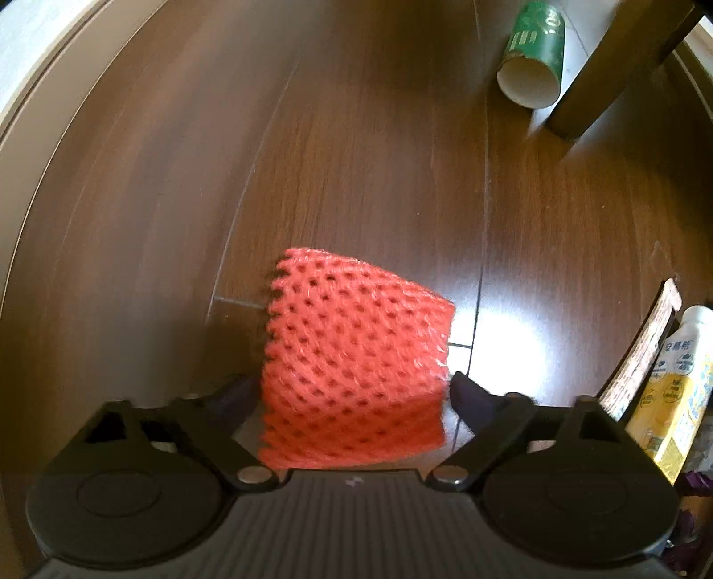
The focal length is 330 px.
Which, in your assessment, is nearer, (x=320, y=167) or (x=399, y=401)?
(x=399, y=401)

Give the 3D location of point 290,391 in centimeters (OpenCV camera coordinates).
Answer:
(-2.5, 3.5, 12.1)

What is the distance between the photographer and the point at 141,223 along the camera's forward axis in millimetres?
181

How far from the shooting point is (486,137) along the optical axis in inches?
7.93

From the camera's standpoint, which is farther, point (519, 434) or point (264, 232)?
point (264, 232)

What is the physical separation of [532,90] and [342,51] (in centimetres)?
15.0

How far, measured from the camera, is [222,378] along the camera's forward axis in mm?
169

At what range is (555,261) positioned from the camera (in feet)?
0.623

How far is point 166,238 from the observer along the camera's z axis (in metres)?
0.180

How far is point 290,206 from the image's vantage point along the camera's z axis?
0.612 ft

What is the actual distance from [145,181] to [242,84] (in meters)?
0.100

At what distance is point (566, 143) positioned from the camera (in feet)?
0.677

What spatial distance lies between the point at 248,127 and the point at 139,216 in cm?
9.3

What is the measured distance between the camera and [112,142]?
7.48 inches

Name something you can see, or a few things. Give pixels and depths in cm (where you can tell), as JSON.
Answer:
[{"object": "chair leg", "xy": [611, 75]}, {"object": "red foam net sleeve", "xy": [354, 361]}, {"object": "green paper cup", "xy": [532, 53], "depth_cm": 17.0}]

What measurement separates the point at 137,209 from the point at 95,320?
0.258ft

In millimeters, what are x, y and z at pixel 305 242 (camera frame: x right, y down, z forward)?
(-28, -31, 183)

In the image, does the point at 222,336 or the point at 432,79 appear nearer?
the point at 222,336
